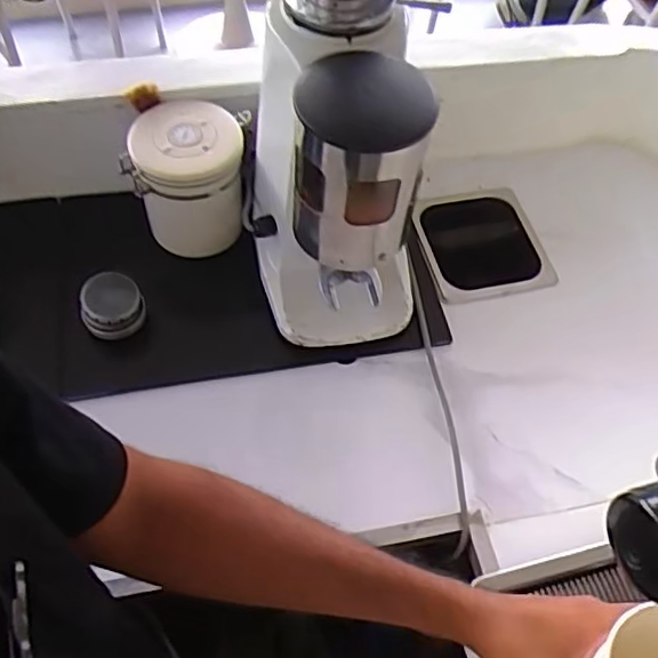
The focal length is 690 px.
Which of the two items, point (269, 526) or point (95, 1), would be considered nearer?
point (269, 526)

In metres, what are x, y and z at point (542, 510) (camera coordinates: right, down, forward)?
(0.221, 0.187, 0.709)

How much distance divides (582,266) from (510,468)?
30.4cm

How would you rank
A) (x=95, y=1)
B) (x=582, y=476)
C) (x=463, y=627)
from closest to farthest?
(x=463, y=627) → (x=582, y=476) → (x=95, y=1)

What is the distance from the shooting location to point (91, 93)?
763mm

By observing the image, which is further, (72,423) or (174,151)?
(174,151)

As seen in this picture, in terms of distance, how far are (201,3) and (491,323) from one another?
5.840ft

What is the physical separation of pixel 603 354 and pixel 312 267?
0.361m

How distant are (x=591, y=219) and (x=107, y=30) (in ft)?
5.844

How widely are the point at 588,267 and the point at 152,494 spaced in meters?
0.659

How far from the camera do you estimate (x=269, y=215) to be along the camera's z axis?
2.550 feet

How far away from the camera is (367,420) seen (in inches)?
30.17

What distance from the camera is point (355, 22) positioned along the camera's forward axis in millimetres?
601

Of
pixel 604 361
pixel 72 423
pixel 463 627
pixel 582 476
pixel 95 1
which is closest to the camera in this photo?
pixel 72 423

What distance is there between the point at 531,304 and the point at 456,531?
1.020 ft

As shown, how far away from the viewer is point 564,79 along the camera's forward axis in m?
0.882

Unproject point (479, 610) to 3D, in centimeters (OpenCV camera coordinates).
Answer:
(10.0, 18.7, 45.6)

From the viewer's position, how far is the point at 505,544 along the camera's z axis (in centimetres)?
69.2

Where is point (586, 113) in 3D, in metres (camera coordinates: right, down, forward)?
(0.348, -0.291, 0.927)

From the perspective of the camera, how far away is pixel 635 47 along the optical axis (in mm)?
869

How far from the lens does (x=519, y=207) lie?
90.9 cm

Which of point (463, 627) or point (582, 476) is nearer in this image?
point (463, 627)

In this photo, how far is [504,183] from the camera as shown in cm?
94.7
